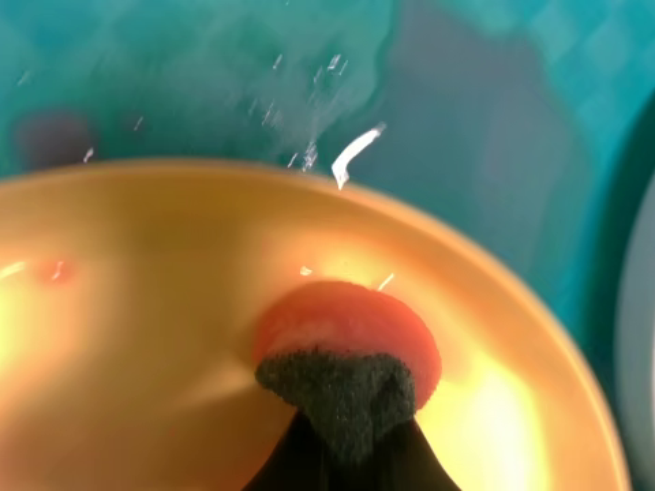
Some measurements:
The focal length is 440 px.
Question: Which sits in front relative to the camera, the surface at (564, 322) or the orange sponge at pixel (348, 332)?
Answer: The orange sponge at pixel (348, 332)

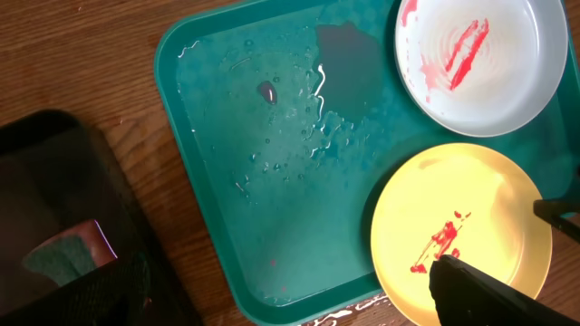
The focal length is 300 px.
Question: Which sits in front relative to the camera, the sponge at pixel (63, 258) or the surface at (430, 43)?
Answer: The sponge at pixel (63, 258)

